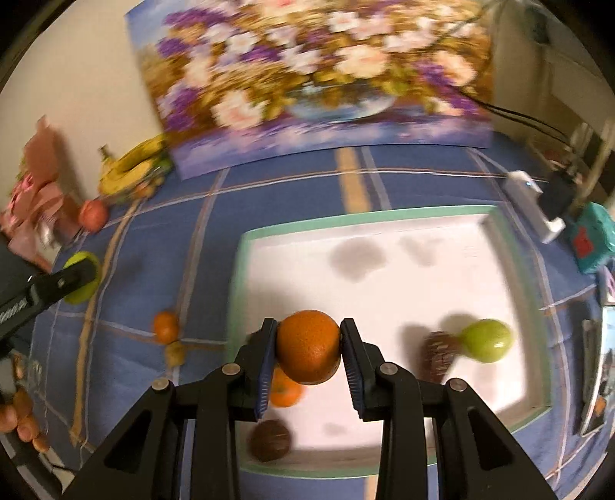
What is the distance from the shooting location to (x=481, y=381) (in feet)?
0.489

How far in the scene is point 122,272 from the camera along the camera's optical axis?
298 millimetres

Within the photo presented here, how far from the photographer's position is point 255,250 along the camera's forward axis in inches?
10.08

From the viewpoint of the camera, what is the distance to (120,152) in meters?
0.379

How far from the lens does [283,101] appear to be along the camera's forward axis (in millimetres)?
293

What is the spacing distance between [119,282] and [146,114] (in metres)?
0.347

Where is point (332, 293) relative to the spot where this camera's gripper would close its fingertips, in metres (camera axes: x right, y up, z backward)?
(0.024, 0.008, -0.092)

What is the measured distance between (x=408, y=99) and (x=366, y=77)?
2.93 inches

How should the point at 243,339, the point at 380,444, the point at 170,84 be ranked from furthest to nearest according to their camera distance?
the point at 170,84
the point at 243,339
the point at 380,444

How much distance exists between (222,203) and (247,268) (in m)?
0.138

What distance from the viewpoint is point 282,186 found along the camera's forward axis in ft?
1.032

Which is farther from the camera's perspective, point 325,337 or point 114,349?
point 114,349

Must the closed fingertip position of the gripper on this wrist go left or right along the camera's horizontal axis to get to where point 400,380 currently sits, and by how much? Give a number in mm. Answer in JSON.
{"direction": "right", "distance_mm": 30}

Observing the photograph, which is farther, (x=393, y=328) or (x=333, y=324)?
(x=393, y=328)

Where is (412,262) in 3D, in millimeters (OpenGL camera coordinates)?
(107, 2, -222)

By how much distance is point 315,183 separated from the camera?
0.304 metres

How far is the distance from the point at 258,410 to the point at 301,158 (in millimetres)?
355

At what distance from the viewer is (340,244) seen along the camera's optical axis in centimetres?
24.7

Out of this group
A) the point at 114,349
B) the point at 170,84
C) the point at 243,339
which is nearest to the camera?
the point at 243,339

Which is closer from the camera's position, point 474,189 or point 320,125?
point 474,189

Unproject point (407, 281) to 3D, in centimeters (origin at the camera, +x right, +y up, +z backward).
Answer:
(9.8, -1.7, -21.3)

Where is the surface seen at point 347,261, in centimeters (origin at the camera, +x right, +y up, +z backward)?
(4.2, 0.2, -23.5)

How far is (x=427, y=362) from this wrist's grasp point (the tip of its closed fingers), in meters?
0.103

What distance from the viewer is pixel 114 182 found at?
35.8 centimetres

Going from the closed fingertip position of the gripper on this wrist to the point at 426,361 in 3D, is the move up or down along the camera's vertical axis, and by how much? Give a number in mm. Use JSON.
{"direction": "down", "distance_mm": 39}

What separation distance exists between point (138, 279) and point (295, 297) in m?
0.242

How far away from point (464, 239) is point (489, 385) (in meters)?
0.158
